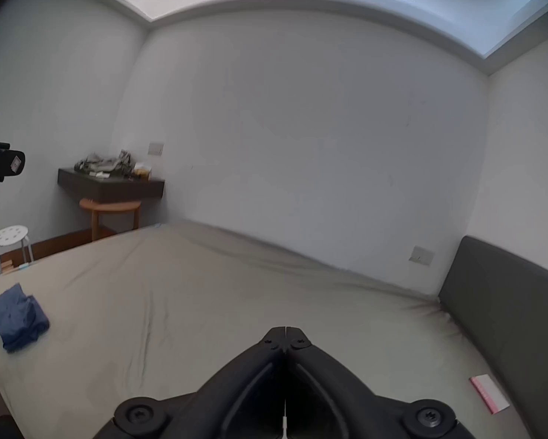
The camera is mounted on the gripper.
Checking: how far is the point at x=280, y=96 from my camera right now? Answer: 1.27 m
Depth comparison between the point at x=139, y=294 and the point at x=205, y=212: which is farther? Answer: the point at x=205, y=212
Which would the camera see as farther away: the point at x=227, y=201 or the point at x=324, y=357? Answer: the point at x=227, y=201
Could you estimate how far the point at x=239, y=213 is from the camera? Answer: 1.45 m
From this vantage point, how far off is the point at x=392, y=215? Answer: 1.20 m
